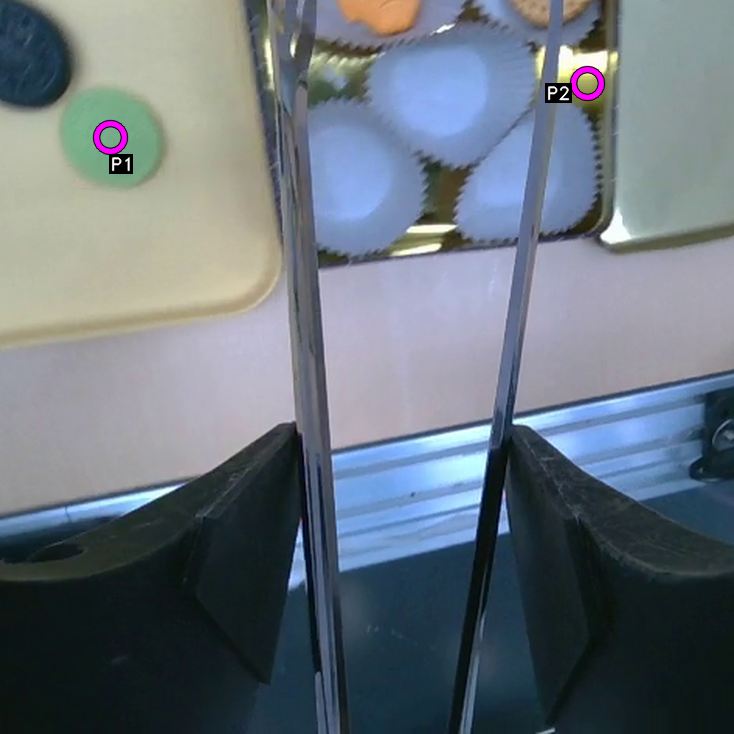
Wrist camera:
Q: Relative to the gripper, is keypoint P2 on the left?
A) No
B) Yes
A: A) No
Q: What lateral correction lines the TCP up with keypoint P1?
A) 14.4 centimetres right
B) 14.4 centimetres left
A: B) 14.4 centimetres left
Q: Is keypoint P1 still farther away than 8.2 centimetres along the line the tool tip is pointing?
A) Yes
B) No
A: A) Yes
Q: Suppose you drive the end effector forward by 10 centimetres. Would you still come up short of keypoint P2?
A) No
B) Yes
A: B) Yes
